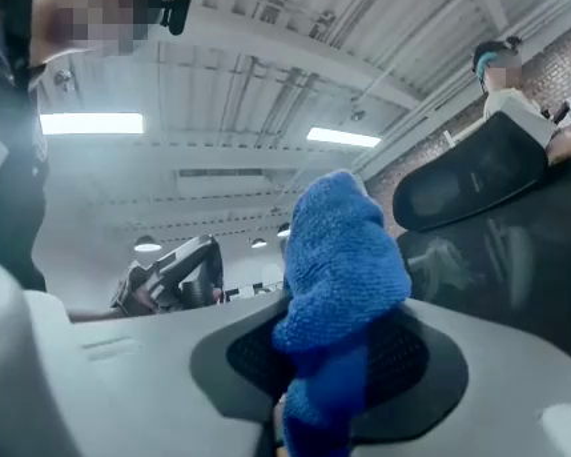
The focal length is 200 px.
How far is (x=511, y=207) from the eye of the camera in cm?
19.1

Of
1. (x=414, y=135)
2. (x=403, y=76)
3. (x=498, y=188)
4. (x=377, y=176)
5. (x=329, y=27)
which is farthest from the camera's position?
(x=377, y=176)

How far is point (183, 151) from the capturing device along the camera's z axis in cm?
235.9

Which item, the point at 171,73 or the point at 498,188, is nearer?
the point at 498,188

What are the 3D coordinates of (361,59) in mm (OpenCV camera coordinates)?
(684, -1680, 1458)

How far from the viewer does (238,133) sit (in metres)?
2.381

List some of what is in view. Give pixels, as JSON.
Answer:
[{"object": "cloth", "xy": [337, 292]}]

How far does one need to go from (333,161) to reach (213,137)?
1.959 m

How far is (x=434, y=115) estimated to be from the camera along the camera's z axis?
189.9 cm

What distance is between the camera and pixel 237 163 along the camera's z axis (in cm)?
260.2

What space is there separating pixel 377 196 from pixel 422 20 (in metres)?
2.735

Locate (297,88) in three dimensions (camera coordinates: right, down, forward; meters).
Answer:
(0.066, -1.447, 1.791)

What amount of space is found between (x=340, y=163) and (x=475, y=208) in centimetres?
330.5

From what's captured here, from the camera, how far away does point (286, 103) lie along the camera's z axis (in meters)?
1.989

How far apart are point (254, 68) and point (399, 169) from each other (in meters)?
2.491

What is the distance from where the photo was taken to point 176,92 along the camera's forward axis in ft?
5.247

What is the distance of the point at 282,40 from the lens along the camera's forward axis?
1074 millimetres

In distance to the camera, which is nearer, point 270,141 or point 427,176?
point 427,176
